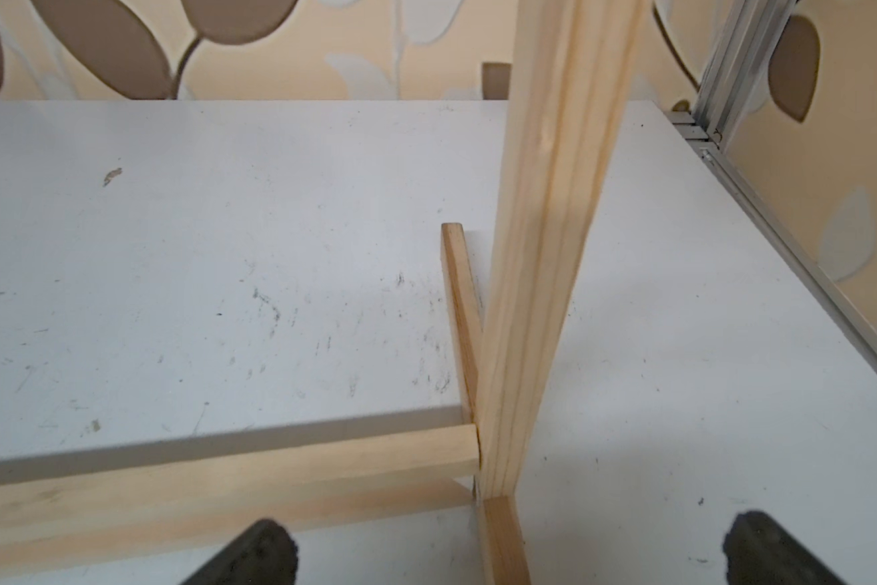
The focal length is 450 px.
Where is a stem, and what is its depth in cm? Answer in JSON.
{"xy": [195, 41], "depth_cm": 34.2}
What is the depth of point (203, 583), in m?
0.079
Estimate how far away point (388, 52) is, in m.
0.369
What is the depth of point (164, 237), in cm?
26.7
